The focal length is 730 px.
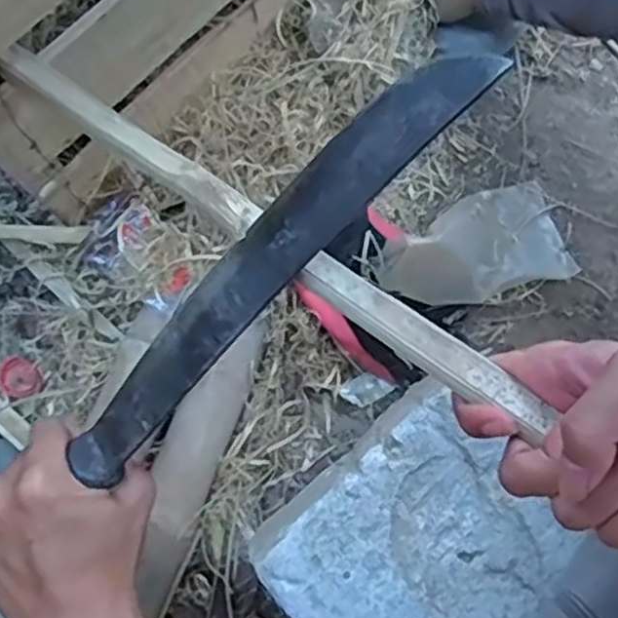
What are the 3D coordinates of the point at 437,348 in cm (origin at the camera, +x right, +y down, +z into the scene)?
(5.8, 1.8, 32.6)

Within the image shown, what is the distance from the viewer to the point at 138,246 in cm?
58.6

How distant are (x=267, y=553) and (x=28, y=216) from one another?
34.3cm

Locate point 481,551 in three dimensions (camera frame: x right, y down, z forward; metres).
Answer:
(0.114, 0.160, 0.482)

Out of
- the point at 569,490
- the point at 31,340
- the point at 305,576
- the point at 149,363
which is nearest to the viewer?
the point at 569,490

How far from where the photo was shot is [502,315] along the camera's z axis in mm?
613

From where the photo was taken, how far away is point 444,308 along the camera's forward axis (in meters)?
0.589

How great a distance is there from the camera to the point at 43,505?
1.212 feet

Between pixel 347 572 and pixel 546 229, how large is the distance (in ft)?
1.104

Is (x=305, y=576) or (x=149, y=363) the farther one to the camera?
(x=305, y=576)

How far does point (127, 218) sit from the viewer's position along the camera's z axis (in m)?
0.588

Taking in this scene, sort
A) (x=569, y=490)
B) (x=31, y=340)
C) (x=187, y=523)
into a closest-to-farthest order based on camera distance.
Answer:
(x=569, y=490)
(x=187, y=523)
(x=31, y=340)

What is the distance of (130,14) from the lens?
0.446m

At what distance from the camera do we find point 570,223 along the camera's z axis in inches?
24.81

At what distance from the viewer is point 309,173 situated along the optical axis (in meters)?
0.333

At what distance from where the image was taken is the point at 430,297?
0.583 metres

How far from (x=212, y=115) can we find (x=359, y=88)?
12.2cm

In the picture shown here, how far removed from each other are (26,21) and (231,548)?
0.393m

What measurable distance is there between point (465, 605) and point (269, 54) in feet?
1.491

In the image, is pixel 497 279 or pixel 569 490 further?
pixel 497 279

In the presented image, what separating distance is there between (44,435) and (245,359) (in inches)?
7.93

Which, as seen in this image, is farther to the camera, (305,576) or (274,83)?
(274,83)

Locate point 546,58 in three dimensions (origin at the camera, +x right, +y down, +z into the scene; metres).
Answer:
(0.224, -0.236, 0.670)
